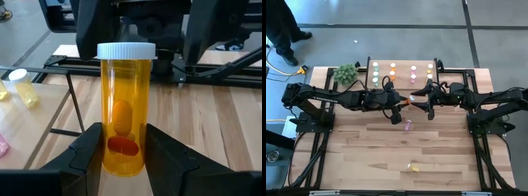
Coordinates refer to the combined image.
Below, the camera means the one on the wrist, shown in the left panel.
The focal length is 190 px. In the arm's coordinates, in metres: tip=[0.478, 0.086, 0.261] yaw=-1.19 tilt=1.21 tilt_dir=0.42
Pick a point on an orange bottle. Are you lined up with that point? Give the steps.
Orange bottle: pixel (124, 109)
Going straight down, the gripper lands at: (125, 132)
Gap right in the image: about 0.000 m
Gap up in the image: about -0.004 m
Image right, in the arm's axes = (cos(yaw), sin(yaw)) = (cos(-1.19), sin(-1.19)) = (0.372, -0.928)
Image up, in the arm's axes = (-sin(yaw), cos(yaw)) = (0.928, 0.372)
Move = gap right * image right + gap up * image up = 0.000 * (0.372, -0.928) + (-0.004) * (0.928, 0.372) = (-0.004, -0.001) m
New position = tip + move = (0.478, 0.086) + (-0.004, -0.001) = (0.474, 0.085) m
Length of the move = sqrt((-0.004)^2 + (-0.001)^2) = 0.004 m
Lined up (within 0.02 m)? 0.004 < 0.02, so yes
